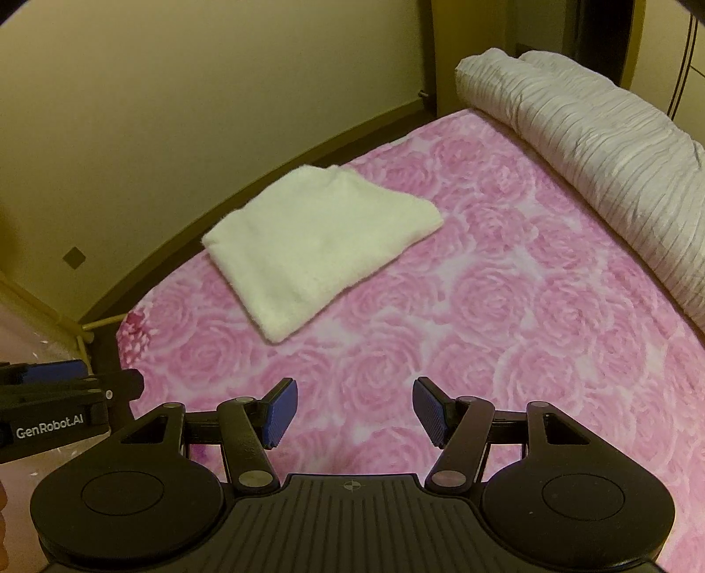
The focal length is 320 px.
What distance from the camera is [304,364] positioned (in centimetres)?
42.1

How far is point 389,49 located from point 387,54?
0.107 ft

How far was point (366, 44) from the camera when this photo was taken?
1.165 metres

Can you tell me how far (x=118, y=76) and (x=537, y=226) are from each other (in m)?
1.290

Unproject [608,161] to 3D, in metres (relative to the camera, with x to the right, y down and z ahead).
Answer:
(0.432, -0.252, 0.379)

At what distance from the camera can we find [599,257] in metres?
0.423

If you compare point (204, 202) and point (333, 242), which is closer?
point (333, 242)

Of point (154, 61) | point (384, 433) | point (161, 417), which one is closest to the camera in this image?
point (161, 417)

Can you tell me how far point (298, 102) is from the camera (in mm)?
1242

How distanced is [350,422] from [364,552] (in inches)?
13.92

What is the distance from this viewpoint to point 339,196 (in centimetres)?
52.5

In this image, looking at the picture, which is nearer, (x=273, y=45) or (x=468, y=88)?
(x=468, y=88)

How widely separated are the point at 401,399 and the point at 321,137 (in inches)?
57.53

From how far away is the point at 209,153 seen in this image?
3.877 feet

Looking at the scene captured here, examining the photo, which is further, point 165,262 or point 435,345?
point 165,262

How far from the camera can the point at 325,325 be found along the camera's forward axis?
44.2 centimetres

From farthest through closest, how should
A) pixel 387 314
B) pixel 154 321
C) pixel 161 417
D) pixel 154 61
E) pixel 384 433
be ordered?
pixel 154 61 → pixel 154 321 → pixel 387 314 → pixel 384 433 → pixel 161 417

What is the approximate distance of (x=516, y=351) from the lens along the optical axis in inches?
15.45

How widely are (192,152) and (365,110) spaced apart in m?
0.893

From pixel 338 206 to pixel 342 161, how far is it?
3.791 ft

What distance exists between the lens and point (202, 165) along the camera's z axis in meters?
1.196

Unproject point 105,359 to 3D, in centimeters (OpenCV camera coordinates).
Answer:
(-106.5, 19.8, 118.4)

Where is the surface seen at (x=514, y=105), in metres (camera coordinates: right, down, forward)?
(0.319, -0.396, 0.479)
